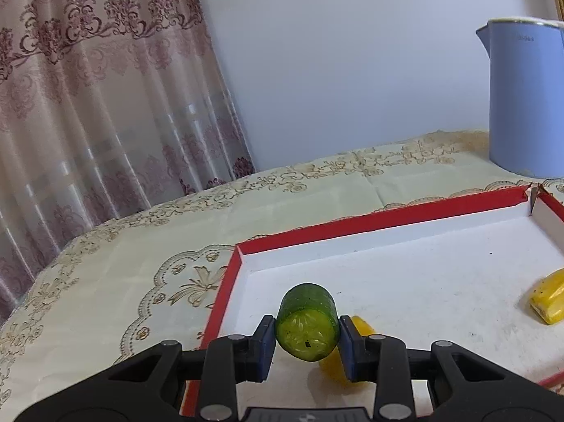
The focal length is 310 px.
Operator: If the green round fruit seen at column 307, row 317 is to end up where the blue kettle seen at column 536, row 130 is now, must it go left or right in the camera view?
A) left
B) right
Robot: B
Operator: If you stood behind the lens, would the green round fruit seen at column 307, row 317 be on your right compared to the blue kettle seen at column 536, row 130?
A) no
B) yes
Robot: A
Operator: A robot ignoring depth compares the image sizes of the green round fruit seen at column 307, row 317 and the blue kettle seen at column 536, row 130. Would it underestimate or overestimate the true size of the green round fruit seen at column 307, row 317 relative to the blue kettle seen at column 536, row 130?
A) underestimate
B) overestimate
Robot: B
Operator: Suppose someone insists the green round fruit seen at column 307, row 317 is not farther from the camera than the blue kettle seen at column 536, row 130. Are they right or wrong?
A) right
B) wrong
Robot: A
